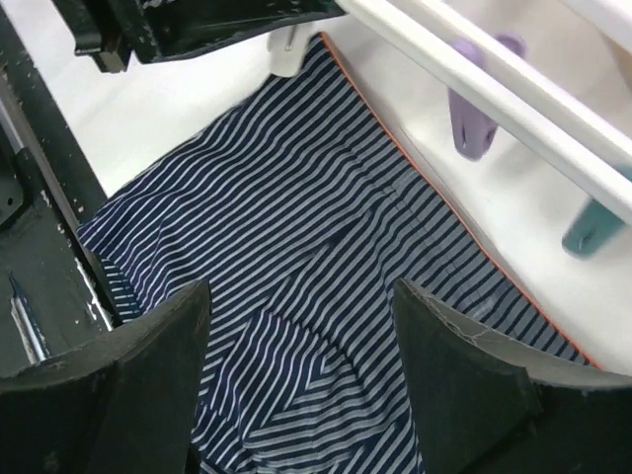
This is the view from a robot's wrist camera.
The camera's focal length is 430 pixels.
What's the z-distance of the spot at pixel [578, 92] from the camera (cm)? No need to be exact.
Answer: Approx. 24 cm.
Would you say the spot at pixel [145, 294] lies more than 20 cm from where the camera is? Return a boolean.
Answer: True
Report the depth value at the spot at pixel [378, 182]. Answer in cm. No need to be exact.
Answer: Approx. 25 cm.
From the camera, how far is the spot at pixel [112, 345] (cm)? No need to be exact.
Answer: Approx. 9 cm.
